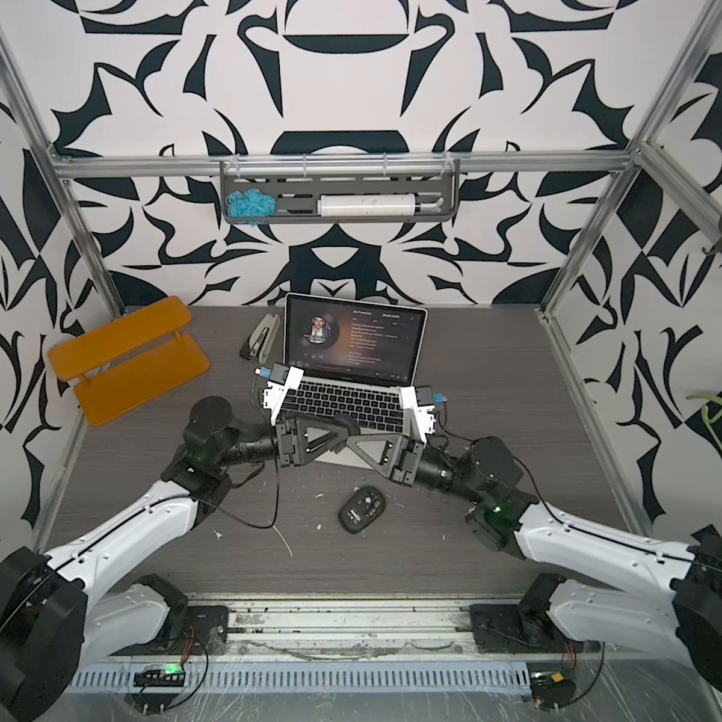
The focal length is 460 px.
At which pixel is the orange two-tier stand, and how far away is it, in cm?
(120, 362), 109.1 cm
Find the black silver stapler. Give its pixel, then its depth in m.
(260, 344), 1.103 m
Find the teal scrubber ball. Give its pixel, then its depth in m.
(254, 204), 0.920 m
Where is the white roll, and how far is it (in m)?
(369, 204), 0.909 m
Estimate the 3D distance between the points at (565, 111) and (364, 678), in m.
1.07
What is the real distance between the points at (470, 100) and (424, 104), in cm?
9.0
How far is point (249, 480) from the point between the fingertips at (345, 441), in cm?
15.4
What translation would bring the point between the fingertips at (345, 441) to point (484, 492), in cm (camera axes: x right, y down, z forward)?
17.9, 5.2, -7.3
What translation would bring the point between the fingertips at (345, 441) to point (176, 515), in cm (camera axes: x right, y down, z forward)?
-21.5, 6.7, -11.8
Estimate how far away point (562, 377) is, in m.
1.09
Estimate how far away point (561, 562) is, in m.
0.56
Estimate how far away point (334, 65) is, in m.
0.82
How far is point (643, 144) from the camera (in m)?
0.89
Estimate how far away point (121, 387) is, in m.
1.05
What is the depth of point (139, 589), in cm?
63.7
